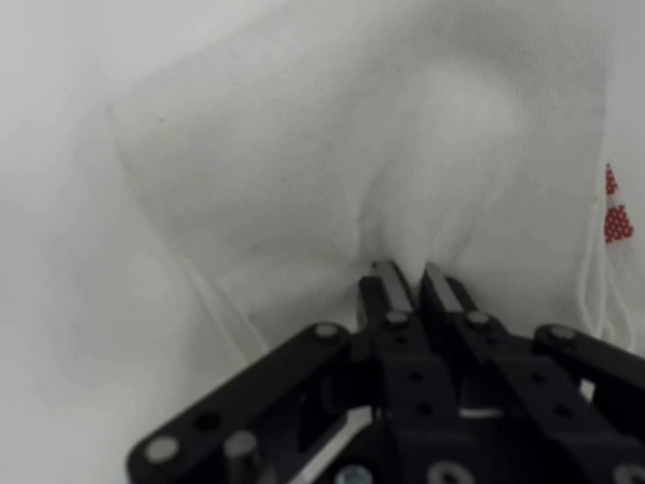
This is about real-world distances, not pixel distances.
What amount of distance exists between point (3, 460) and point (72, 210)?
0.386 feet

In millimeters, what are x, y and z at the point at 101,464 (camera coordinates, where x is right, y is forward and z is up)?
(-95, 211, -96)

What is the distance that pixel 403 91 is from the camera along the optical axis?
0.16 m

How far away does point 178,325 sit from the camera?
199 mm

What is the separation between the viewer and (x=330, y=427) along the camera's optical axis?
12.4 centimetres

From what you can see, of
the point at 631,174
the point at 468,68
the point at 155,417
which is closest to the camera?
the point at 468,68

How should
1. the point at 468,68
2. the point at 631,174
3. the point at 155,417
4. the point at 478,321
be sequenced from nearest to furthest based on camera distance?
the point at 478,321 → the point at 468,68 → the point at 631,174 → the point at 155,417

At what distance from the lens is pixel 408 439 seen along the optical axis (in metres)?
0.08

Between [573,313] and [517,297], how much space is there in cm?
1.8

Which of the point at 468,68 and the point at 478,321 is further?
the point at 468,68

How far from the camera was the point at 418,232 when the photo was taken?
0.16 m

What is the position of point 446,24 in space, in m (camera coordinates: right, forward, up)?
(0.037, 0.149, 0.066)

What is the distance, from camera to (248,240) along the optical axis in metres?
0.17

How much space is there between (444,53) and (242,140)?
7.0 centimetres

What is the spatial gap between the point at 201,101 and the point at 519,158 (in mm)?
104

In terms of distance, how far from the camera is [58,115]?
0.621 feet

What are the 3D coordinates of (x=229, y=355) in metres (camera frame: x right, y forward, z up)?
(-0.038, 0.198, -0.046)

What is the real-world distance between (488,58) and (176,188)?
11.0 centimetres

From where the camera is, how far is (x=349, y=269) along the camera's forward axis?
16.8 cm

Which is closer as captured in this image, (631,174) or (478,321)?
(478,321)

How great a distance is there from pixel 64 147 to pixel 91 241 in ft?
0.12

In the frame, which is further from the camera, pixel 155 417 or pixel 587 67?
pixel 155 417

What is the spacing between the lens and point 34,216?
19.6 centimetres
